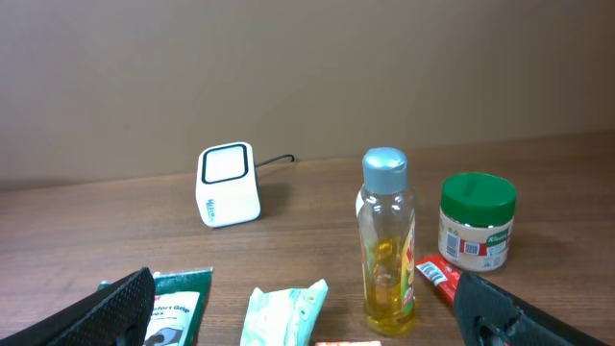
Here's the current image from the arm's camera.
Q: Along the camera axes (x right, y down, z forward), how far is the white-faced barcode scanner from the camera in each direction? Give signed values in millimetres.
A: -110, 24, 447
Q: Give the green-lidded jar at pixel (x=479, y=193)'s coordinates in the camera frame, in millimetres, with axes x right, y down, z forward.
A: 165, 20, 293
